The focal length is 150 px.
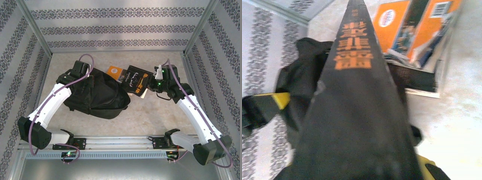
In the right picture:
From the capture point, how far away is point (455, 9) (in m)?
0.28

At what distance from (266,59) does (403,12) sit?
664 mm

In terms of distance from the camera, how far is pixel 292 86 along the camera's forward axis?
0.32m

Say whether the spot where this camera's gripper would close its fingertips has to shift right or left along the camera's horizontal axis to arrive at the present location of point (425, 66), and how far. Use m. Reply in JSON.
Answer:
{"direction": "right", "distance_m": 0.126}

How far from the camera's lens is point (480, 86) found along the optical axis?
25.2cm

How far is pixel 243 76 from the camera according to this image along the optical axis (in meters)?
0.64

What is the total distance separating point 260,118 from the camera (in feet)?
0.93

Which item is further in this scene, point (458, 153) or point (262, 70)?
point (262, 70)

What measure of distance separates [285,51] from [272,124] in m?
0.38

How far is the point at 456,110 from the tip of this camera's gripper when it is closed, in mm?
251

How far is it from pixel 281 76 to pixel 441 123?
348 mm

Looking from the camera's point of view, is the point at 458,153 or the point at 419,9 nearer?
the point at 458,153

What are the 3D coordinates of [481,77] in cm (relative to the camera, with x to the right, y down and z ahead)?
(20.6, -2.4, 25.2)

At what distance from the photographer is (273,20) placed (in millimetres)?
734

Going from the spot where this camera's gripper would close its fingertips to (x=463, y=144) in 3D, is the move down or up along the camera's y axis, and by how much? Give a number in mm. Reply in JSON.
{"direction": "down", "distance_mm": 59}

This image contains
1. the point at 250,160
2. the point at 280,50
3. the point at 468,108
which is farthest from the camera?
the point at 280,50

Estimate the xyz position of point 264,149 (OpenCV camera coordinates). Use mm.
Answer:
(-457, 272, 687)

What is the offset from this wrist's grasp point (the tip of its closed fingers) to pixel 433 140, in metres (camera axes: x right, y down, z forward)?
(0.144, 0.064, 0.203)

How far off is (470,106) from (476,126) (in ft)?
0.11

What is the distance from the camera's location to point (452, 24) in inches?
11.30

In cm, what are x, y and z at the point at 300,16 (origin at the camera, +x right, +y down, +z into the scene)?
(-33.7, -40.9, 79.7)

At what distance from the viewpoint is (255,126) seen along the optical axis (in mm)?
278

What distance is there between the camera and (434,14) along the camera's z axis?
0.995 feet

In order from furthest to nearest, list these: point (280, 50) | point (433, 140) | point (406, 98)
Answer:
point (280, 50), point (406, 98), point (433, 140)

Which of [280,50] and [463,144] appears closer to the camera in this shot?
[463,144]

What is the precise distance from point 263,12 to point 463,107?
2.918 ft

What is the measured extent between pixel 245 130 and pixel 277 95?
0.08 meters
